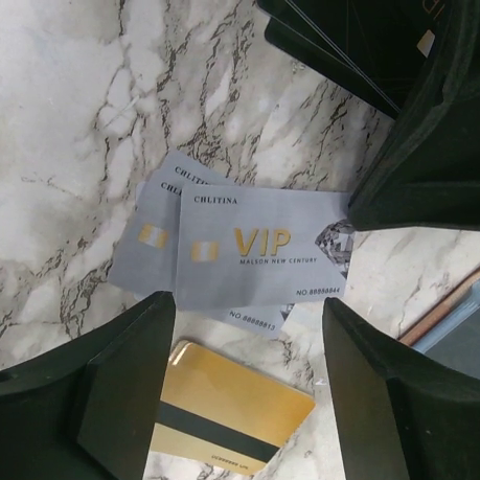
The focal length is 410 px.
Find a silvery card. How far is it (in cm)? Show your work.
Position in the image: (255, 246)
Edges: (179, 247), (350, 252)
Span in pixels = √((350 − 179)² + (252 − 247)²) = 171 px
Physical span ≈ 8.3 cm
Distance from the camera = focal length × physical span ÷ span in pixels = 410 × 8.3 ÷ 171 = 19.9 cm
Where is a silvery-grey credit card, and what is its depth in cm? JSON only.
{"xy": [144, 258], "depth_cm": 17.4}
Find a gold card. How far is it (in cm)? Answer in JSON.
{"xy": [225, 415], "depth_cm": 21.5}
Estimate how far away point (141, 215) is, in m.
0.168
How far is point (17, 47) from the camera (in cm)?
13.9
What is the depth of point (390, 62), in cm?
17.0
